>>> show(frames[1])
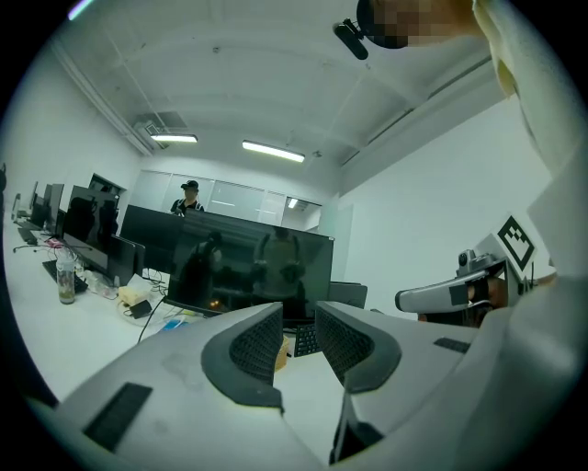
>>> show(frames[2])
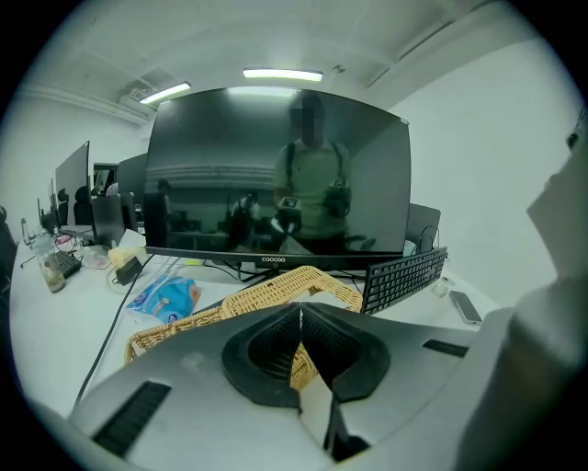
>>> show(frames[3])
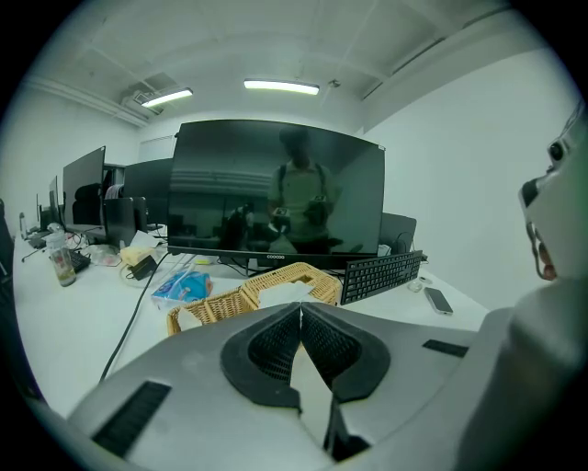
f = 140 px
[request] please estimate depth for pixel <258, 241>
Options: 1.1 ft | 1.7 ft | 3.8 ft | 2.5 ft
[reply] 1.1 ft
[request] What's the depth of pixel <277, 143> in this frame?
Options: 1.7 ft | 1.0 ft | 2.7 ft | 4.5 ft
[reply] 1.0 ft
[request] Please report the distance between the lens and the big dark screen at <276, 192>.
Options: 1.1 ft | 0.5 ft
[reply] 1.1 ft
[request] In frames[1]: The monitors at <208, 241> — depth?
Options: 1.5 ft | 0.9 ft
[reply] 1.5 ft
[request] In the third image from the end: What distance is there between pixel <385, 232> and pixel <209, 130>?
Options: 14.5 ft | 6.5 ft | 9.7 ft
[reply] 14.5 ft
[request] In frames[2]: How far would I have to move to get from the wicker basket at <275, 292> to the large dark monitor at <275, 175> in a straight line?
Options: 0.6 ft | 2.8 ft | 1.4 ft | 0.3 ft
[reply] 0.6 ft
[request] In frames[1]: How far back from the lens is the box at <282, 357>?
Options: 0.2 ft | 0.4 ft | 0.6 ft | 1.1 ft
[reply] 1.1 ft
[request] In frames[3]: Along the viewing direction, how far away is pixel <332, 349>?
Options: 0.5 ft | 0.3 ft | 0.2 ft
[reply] 0.2 ft
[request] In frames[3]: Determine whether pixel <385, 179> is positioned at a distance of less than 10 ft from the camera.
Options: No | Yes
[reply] Yes
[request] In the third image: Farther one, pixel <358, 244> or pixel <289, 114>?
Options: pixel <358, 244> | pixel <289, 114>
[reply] pixel <289, 114>
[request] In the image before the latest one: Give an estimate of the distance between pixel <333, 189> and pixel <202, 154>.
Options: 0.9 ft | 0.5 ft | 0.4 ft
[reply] 0.9 ft
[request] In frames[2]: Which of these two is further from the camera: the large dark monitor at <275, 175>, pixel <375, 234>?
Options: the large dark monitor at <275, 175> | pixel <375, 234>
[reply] pixel <375, 234>
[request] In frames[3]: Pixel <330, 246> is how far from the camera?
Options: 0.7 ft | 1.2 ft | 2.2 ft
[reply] 1.2 ft
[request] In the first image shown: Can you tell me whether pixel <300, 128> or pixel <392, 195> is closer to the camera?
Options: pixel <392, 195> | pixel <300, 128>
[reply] pixel <392, 195>
